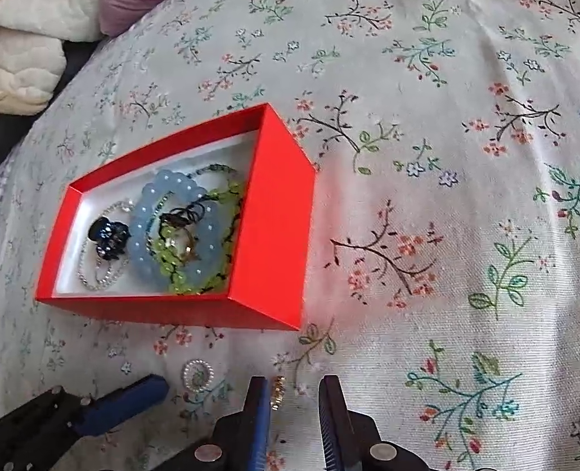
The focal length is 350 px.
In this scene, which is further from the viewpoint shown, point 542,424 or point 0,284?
point 0,284

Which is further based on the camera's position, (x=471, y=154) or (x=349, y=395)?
(x=471, y=154)

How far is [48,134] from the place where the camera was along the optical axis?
44.7 cm

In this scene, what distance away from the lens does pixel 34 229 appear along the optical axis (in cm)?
36.3

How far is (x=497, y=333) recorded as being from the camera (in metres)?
0.112

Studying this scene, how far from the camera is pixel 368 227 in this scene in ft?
0.538

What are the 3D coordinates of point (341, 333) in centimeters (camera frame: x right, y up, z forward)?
(2.2, -4.2, 14.4)

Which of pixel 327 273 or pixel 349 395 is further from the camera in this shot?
pixel 327 273

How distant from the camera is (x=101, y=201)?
0.731ft

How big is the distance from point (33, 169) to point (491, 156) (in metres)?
0.615

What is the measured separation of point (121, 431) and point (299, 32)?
1.042ft

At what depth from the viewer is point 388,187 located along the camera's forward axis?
0.168m

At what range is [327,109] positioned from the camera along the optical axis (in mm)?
204

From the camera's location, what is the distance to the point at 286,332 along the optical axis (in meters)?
0.160

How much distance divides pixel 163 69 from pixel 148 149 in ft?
0.587

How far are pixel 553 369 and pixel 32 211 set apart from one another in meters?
0.576

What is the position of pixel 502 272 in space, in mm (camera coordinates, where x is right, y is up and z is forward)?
(86, -12, 122)

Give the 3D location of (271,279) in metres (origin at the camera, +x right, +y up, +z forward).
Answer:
(-0.007, -0.018, 0.140)

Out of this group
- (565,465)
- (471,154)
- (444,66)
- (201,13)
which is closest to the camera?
(565,465)

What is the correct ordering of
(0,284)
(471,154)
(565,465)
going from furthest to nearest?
(0,284)
(471,154)
(565,465)

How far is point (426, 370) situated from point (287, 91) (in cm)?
19.3

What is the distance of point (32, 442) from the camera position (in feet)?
0.385

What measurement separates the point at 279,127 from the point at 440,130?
0.274ft
